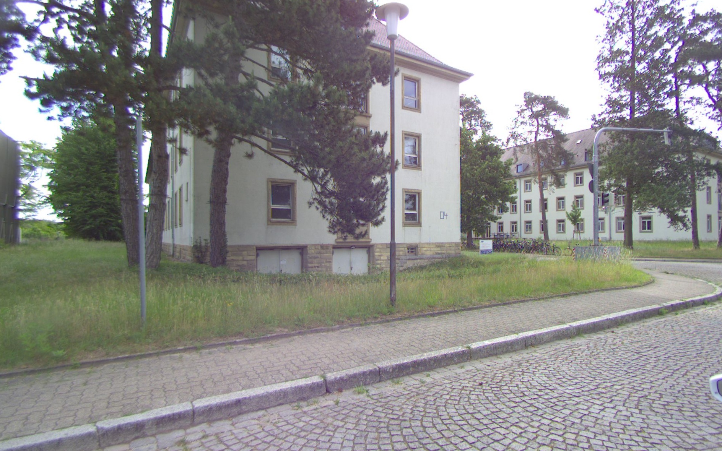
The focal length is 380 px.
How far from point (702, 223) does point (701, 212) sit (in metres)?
1.33

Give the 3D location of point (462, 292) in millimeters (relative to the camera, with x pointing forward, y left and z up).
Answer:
(8196, -2225, -1402)

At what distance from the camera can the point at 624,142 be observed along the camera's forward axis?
28.9 meters

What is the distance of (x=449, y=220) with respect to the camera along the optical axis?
25.3m

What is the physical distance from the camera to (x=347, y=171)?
1037cm

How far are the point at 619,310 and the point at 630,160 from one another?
1110 inches

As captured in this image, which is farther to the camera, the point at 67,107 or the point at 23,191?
the point at 23,191

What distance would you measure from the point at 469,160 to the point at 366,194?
25.9m

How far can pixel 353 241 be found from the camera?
21.5m

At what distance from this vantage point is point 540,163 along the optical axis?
51.9 m

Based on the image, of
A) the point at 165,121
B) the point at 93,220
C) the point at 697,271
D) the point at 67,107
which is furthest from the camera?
the point at 93,220

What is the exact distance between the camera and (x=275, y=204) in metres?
19.2

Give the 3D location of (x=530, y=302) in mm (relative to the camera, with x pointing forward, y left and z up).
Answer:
(7686, -3467, -1524)

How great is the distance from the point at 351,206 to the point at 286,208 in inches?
393

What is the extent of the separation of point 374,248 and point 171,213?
46.1ft

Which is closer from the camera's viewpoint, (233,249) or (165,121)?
(165,121)

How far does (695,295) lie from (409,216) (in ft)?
62.2

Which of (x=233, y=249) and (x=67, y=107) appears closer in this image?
(x=67, y=107)

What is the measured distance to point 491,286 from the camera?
8.83 m

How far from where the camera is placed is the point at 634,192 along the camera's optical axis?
26944mm

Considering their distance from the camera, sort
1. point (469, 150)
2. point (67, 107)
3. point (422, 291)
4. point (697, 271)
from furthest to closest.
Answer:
point (469, 150)
point (697, 271)
point (67, 107)
point (422, 291)

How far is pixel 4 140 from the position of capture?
108 feet

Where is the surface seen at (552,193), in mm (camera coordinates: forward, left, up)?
(61812, -31536, 4969)
